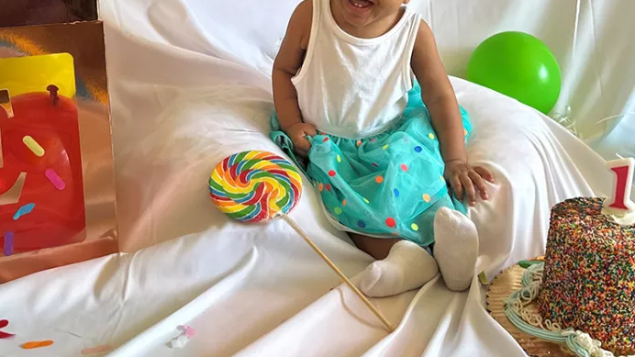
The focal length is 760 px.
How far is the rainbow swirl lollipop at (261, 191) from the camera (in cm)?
143.6
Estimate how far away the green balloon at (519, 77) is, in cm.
219.9
